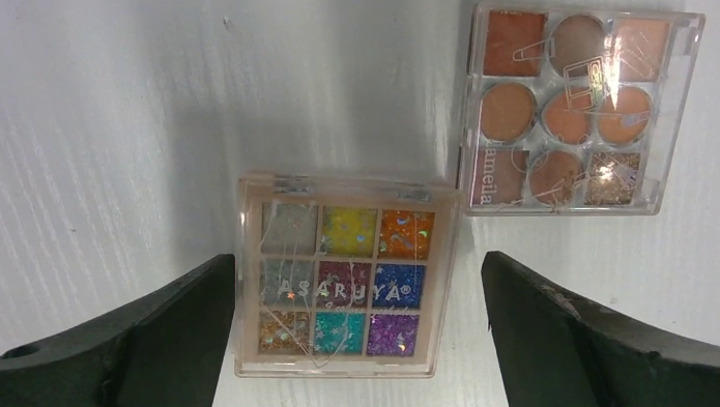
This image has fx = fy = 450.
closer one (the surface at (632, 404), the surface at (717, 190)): the surface at (632, 404)
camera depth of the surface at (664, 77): 14.8cm
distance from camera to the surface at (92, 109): 13.2cm
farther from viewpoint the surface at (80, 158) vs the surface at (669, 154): the surface at (669, 154)
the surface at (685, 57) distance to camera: 14.7cm
